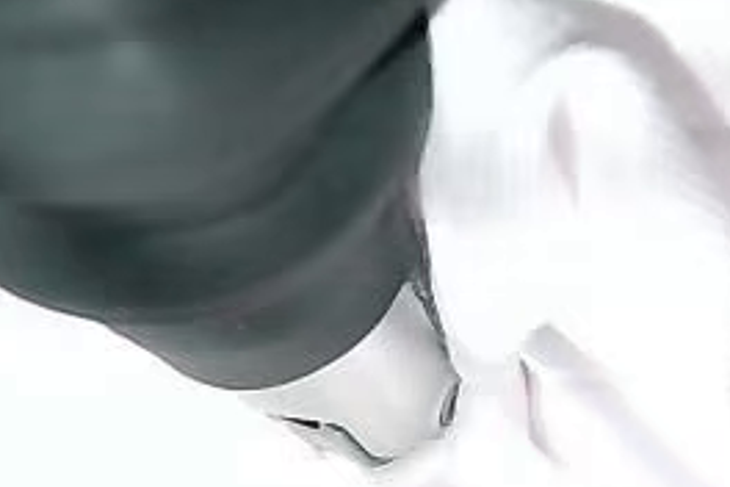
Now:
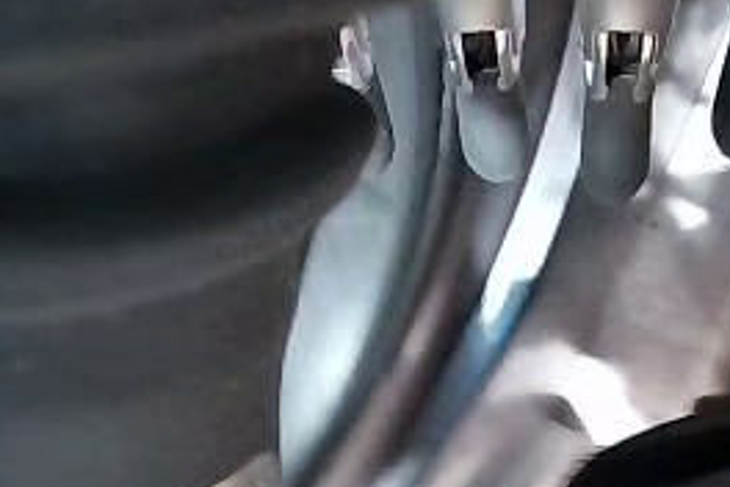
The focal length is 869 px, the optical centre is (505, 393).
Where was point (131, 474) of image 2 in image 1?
on the gripper
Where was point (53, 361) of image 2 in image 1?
on the gripper
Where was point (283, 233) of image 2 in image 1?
on the gripper
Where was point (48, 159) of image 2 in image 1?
on the gripper
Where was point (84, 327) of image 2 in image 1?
on the gripper
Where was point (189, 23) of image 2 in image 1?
on the gripper
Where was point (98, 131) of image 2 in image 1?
on the gripper
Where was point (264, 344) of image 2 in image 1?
on the gripper
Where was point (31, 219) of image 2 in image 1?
on the gripper
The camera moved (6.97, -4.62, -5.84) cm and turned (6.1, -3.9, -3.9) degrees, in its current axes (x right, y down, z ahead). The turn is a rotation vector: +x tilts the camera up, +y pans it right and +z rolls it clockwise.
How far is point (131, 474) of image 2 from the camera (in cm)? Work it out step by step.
Match in image 1: it moves with the camera, so can't triangulate
Depth ≈ 7.2 cm
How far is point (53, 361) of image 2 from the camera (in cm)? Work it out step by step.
Match in image 1: it moves with the camera, so can't triangulate
Depth ≈ 6.3 cm
